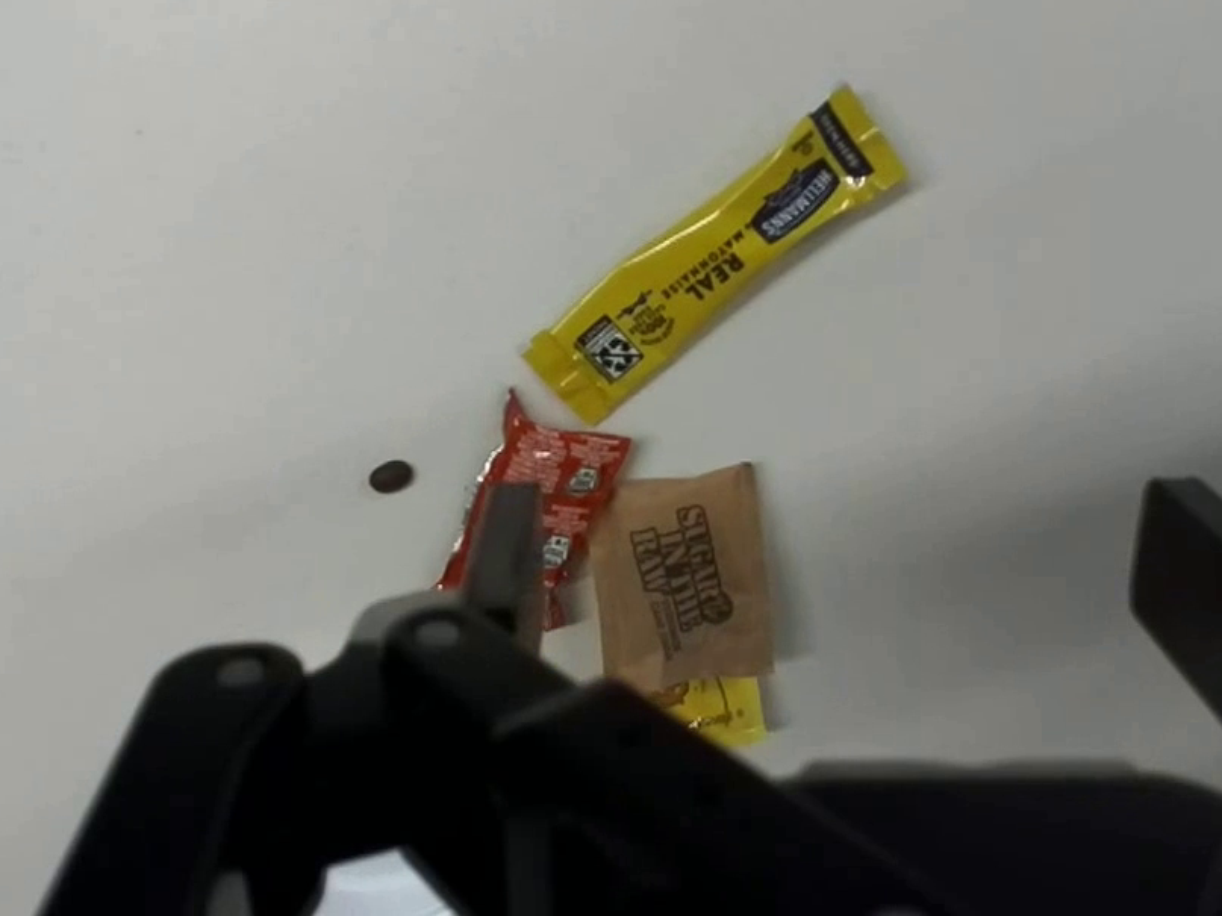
Looking at this photo, what's the depth of the brown sugar packet @ column 680, row 535?
a) 31 centimeters
b) 62 centimeters
a)
check: width of the brown sugar packet @ column 680, row 535 < 2 centimeters?
a) Yes
b) No
b)
